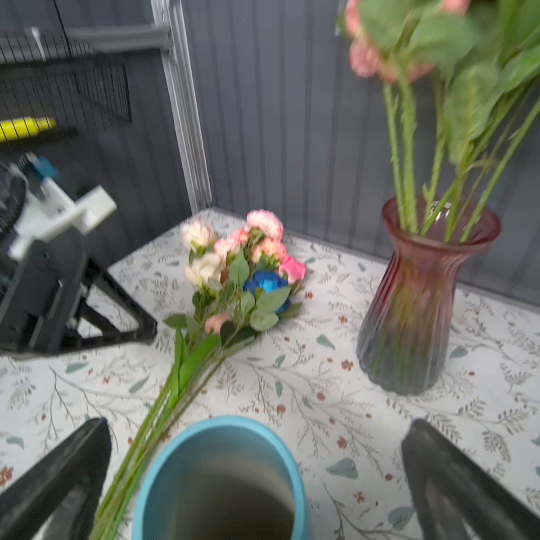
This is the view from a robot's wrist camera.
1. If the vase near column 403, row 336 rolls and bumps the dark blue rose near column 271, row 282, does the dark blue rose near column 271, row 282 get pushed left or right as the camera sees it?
Left.
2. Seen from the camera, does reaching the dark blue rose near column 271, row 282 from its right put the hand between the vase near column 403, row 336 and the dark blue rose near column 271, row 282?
Yes.
